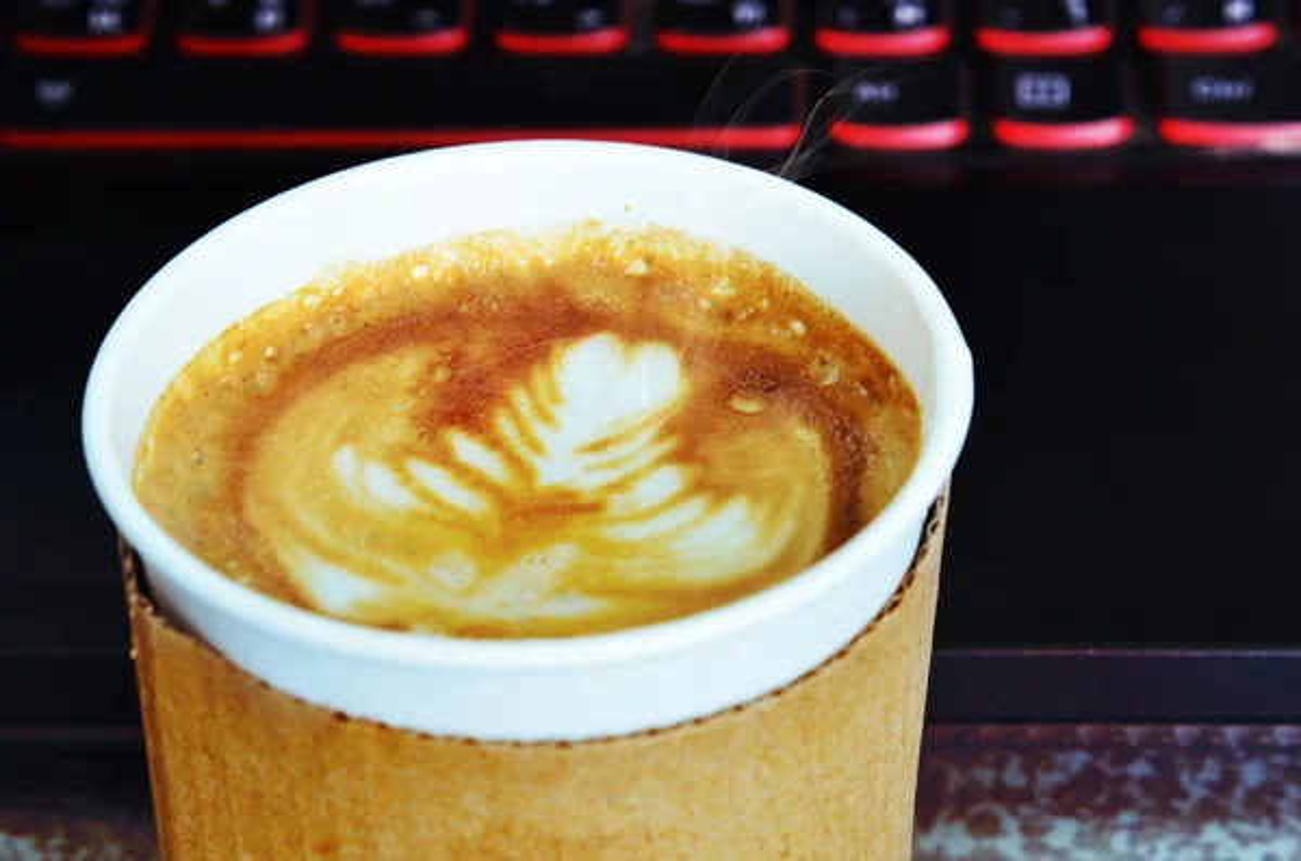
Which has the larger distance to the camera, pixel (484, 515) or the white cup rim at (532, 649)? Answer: pixel (484, 515)
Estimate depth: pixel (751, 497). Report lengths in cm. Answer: 27.9
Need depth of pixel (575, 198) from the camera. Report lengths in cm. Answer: 29.9
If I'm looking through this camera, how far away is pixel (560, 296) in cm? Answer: 31.0
